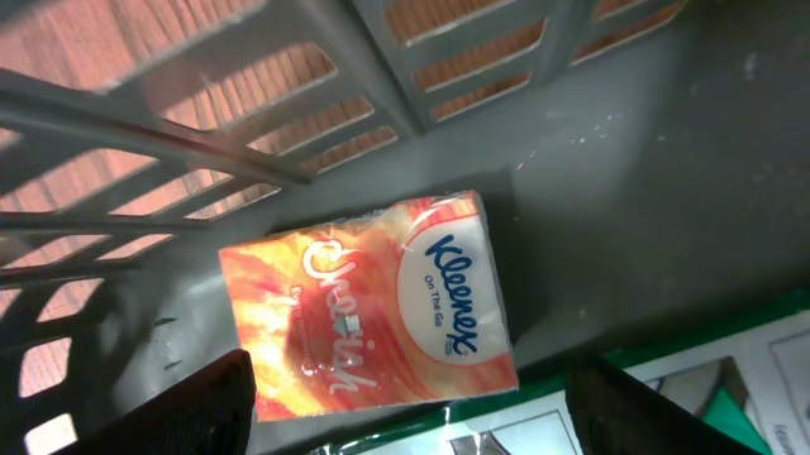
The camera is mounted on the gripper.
(1) What tool-frame translation puts the tip on the packet in metres?
Solution: left 0.010, up 0.011 and forward 0.016
